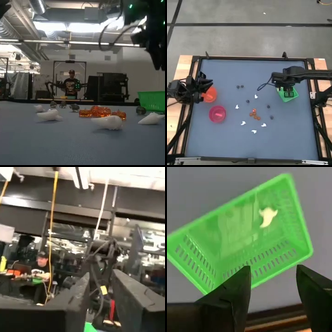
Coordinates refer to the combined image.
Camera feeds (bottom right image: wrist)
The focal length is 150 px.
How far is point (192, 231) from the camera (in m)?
0.200
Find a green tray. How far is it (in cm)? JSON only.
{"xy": [195, 251], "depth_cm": 20.1}
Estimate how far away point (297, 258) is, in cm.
20.4
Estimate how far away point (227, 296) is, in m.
0.064
